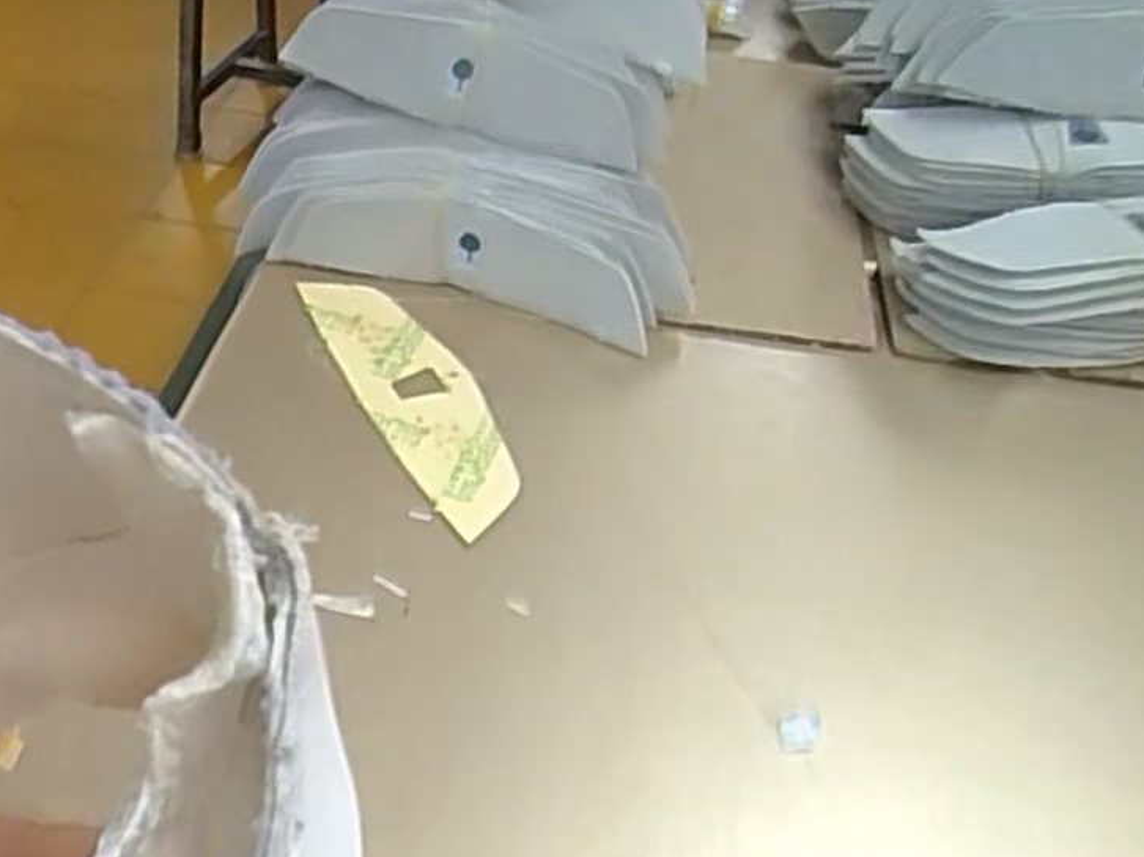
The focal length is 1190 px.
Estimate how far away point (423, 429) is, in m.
0.56
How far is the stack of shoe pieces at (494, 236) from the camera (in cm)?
62.1
